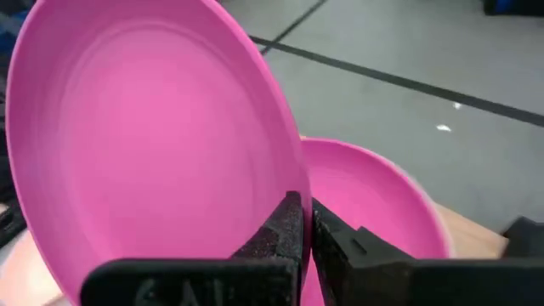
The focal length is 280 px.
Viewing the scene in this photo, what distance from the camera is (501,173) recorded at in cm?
104.0

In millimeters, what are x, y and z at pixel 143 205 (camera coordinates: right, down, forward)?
(-77, 30, 162)

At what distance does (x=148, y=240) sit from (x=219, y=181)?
0.214 ft

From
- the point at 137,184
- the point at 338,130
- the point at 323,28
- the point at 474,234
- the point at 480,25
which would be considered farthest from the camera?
the point at 323,28

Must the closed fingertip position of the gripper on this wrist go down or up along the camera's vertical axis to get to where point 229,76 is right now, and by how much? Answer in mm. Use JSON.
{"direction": "up", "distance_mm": 53}

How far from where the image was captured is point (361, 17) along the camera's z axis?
1.846 meters

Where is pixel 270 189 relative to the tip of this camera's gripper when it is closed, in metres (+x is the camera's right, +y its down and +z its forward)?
(-0.012, -0.003, 0.017)

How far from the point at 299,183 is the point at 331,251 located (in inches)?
1.38

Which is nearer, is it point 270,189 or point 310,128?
point 270,189

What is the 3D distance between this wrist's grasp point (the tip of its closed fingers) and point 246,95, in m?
0.051

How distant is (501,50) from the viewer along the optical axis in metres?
1.393

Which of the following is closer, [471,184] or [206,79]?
[206,79]

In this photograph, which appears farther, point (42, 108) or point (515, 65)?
point (515, 65)

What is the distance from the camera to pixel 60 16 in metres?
0.135

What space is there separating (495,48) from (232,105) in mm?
1815

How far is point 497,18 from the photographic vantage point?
1.521 metres

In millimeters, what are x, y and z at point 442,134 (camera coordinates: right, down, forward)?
(729, -85, 1177)

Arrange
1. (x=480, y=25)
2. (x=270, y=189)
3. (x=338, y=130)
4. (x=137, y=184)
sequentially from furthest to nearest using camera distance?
(x=480, y=25) > (x=338, y=130) > (x=137, y=184) > (x=270, y=189)

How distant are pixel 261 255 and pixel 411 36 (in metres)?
1.904

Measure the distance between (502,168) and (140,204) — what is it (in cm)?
131.1

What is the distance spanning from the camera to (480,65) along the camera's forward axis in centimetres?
137.8

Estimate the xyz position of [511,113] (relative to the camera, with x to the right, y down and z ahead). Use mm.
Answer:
(1019, -176, 1165)

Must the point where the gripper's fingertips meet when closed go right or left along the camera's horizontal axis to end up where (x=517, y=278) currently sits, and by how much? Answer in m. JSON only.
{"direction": "right", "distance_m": 0.021}

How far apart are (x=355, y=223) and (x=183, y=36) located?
18.7 cm

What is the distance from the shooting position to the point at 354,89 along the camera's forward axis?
143.6cm

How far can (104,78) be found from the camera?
15.0 cm

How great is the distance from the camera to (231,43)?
0.109 meters
